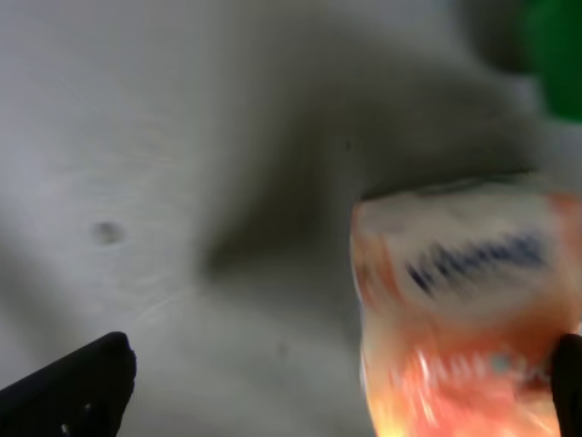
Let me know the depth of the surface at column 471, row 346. ~8.2 cm
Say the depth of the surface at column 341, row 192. ~10.8 cm
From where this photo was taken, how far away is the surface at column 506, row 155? ~9.9 cm
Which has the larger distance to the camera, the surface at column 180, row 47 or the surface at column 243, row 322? the surface at column 243, row 322
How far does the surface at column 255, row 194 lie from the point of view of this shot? ~11.2 cm
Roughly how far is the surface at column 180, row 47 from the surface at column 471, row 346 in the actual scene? ~9.9 cm
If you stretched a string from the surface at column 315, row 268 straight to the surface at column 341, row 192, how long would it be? ~2.5 cm
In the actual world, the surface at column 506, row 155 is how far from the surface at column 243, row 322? ~9.1 cm
